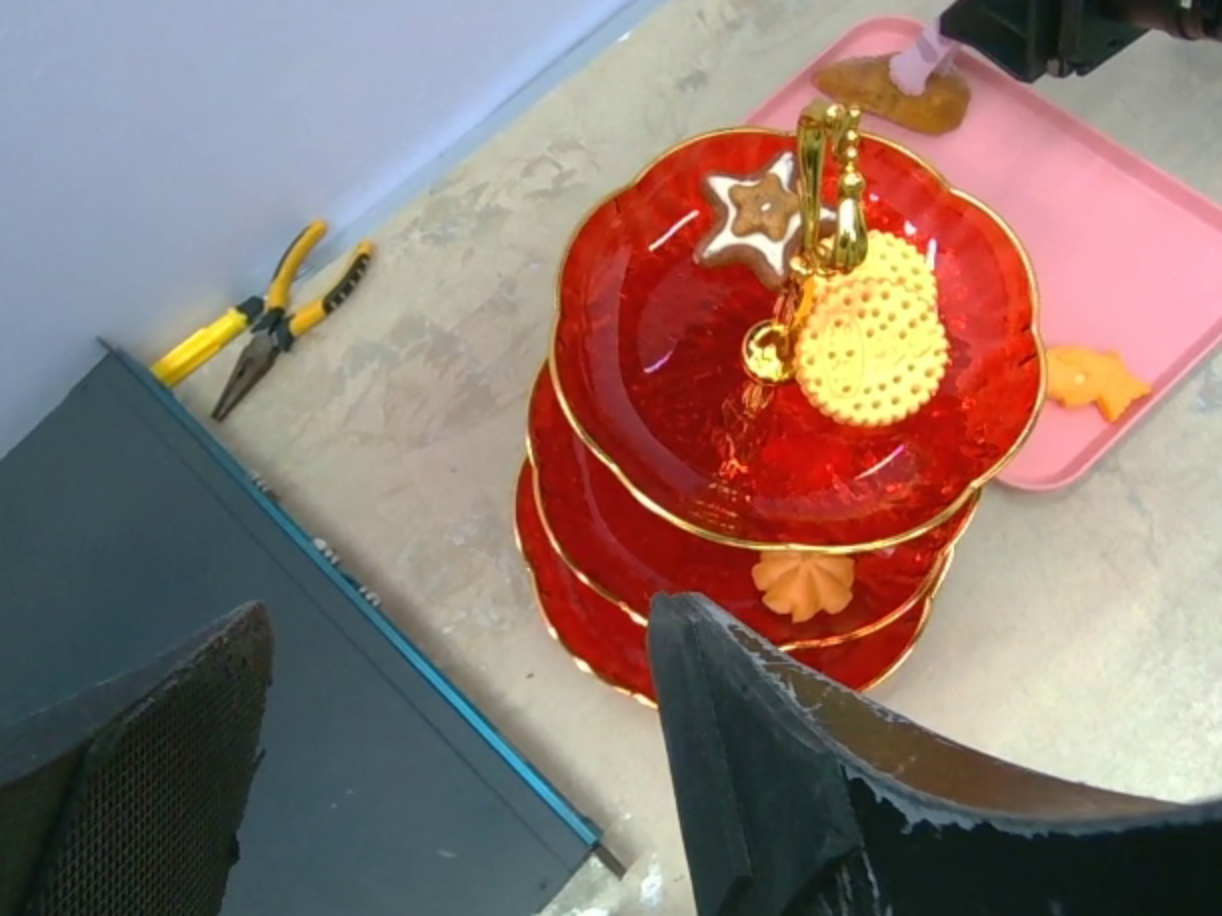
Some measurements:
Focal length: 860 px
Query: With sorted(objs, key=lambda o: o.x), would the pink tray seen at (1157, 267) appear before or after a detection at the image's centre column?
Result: after
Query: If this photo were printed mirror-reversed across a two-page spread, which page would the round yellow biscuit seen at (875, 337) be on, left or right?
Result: left
